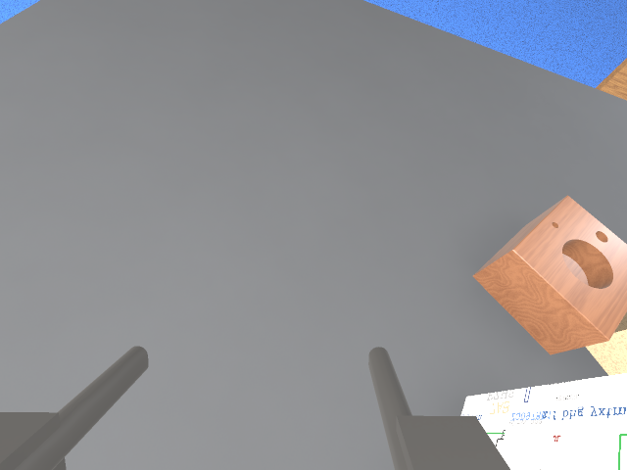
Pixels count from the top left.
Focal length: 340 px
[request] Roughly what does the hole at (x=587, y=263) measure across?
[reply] 3.4 cm
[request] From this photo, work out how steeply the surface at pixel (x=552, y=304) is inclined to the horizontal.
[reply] 90°
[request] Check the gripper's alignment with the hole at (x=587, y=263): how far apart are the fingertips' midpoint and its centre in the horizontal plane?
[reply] 21.1 cm
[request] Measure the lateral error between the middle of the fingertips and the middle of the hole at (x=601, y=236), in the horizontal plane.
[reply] 23.8 cm
